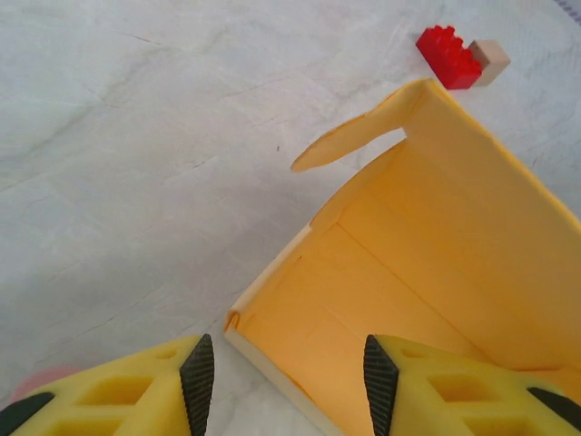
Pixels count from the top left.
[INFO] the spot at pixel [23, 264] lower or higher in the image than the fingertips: higher
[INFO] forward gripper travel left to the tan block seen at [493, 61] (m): 0.288
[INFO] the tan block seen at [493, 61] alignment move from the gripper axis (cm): 19.2 right, then 6.1 up
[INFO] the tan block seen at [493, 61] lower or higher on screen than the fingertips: higher
